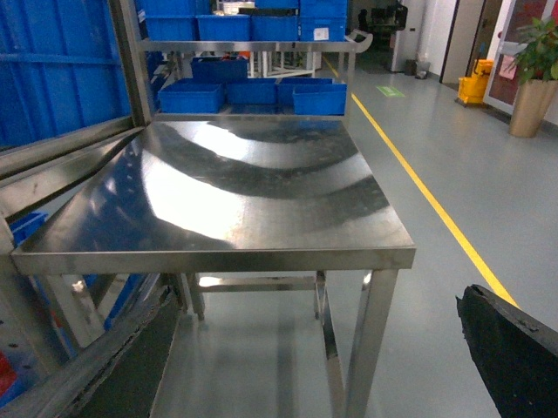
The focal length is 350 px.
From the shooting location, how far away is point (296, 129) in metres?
0.96

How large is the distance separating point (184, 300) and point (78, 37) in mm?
934

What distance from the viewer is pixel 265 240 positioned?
0.50m

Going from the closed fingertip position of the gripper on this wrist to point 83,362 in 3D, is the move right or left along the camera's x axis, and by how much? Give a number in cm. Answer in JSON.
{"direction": "left", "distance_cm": 4.9}

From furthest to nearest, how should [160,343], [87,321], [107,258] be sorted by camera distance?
[87,321] > [107,258] > [160,343]

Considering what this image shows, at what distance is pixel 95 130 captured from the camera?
31.23 inches

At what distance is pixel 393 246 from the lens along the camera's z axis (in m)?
0.48

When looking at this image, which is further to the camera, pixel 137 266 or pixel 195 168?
pixel 195 168

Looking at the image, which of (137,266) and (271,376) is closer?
(137,266)

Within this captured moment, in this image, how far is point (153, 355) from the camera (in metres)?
0.09

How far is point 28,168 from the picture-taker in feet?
1.91

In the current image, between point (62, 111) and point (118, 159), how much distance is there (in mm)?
152

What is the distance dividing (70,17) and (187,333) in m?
1.06

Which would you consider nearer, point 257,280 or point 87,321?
point 87,321

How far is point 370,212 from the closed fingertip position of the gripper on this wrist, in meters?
0.48

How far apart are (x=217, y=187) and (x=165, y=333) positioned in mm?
572

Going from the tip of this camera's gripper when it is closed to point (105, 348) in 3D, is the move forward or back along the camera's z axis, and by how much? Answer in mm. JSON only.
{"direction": "back", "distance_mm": 28}

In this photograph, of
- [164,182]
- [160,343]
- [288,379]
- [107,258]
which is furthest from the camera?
[288,379]

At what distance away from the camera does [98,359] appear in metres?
0.07

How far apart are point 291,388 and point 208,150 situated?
2.677 feet

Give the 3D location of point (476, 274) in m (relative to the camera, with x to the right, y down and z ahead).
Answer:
(0.902, 0.274, 1.646)

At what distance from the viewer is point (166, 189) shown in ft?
2.10

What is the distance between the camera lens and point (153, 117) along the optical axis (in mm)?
1019

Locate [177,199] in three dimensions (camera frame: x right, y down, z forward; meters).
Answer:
(-0.186, -0.029, 0.606)

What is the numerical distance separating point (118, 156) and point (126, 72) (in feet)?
0.94

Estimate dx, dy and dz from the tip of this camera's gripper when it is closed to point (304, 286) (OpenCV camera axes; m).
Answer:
(0.065, 0.238, 1.215)

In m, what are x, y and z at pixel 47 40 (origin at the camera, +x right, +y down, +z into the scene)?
(-0.473, -0.352, 0.696)
